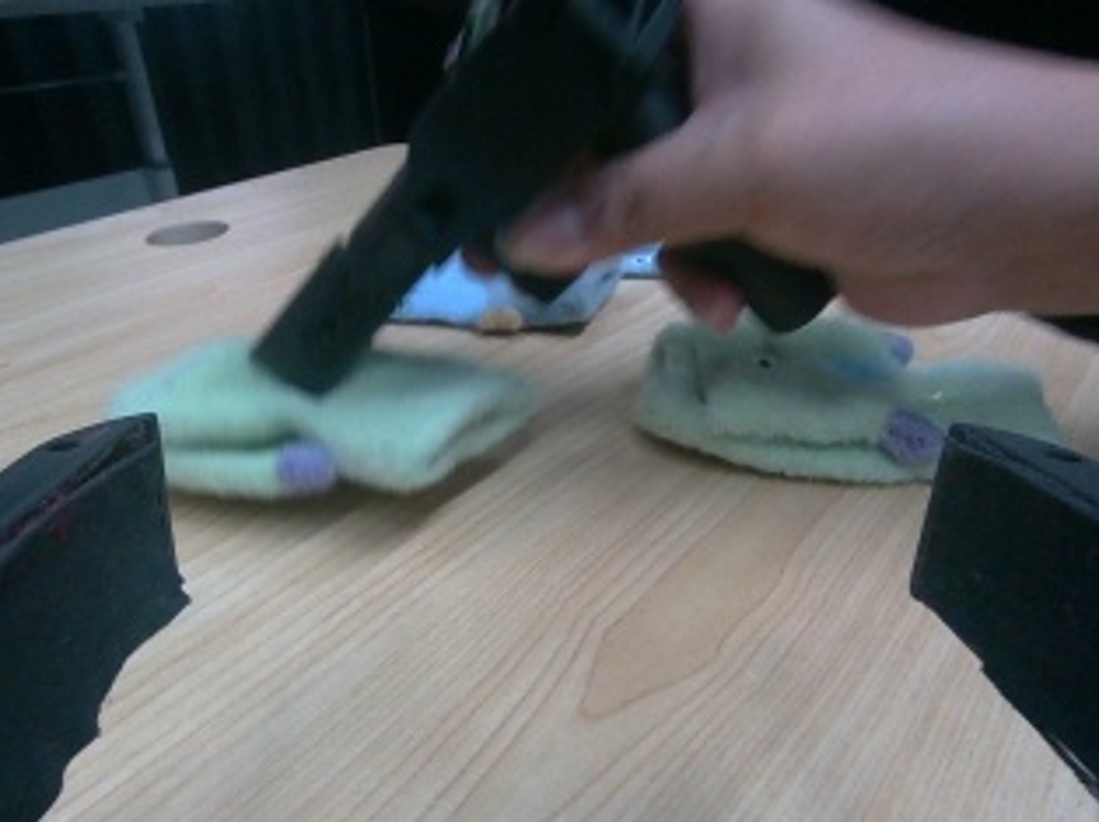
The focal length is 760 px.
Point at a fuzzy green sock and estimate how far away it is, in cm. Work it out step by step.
Pixel: (810, 404)
Edge pixels: (638, 400), (1041, 400)
Size in the image = 1041 - 638 = 403 px
True size ~ 11.7 cm
Distance from the camera = focal length * true size / size in the image = 760 * 11.7 / 403 = 22.1 cm
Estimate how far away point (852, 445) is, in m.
0.216
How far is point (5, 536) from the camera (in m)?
0.066
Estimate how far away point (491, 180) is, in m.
0.158
